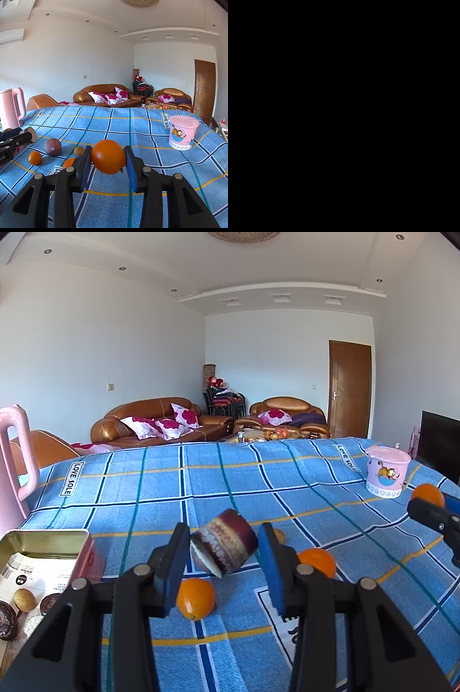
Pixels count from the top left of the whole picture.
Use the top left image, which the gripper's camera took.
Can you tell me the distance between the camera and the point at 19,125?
40.2 cm

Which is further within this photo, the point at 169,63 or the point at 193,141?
the point at 169,63

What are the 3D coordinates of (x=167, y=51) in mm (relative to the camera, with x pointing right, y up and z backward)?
(2139, 2502, -3343)

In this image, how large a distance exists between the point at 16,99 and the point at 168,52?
4.624 meters

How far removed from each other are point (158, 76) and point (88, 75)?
2716mm

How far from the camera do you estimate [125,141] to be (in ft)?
1.048

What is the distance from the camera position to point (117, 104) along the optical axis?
262.9cm

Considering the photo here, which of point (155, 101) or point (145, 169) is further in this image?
point (155, 101)

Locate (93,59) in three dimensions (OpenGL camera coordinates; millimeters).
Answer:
(-584, 1648, -2884)

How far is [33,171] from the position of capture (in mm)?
170

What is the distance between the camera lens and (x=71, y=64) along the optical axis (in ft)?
7.986

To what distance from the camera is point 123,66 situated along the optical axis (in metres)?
3.908

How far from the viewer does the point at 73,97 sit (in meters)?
2.607

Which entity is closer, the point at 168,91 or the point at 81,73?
the point at 81,73

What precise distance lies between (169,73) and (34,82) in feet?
14.186

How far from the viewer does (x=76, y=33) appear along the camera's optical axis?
2.244 metres

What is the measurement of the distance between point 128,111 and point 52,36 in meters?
2.806
